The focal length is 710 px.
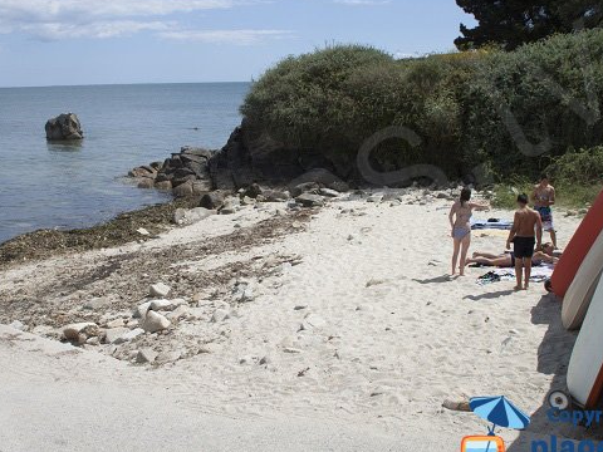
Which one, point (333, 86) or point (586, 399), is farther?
point (333, 86)

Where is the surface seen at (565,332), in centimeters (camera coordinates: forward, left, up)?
(826, -304, -122)

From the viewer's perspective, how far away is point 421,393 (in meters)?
7.27

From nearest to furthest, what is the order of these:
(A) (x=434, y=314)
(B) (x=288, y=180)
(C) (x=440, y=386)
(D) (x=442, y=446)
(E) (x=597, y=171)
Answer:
(D) (x=442, y=446), (C) (x=440, y=386), (A) (x=434, y=314), (E) (x=597, y=171), (B) (x=288, y=180)

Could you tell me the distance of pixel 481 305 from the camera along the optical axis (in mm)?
9558

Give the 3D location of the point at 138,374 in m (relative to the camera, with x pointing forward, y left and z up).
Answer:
(8.66, 1.99, -1.82)

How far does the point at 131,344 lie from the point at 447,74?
16156mm

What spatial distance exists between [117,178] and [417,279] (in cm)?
2428

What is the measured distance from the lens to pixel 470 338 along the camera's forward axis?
854cm

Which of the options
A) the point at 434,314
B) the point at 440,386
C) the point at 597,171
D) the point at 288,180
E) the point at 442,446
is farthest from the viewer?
the point at 288,180

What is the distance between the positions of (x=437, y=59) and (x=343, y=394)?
17.8m

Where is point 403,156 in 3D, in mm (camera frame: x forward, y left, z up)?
(22689, -3250, 2215)

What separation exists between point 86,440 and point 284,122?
1877 cm

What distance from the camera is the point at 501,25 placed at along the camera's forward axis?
108ft

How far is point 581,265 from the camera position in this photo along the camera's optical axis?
8059 mm

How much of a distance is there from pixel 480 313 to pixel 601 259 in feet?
6.71

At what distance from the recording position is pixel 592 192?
630 inches

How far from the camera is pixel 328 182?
75.8 feet

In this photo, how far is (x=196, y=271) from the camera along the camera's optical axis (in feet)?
45.2

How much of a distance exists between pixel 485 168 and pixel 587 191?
14.3 feet

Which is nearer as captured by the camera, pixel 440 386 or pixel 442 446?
pixel 442 446

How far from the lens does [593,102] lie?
19779mm

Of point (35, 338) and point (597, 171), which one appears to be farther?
point (597, 171)
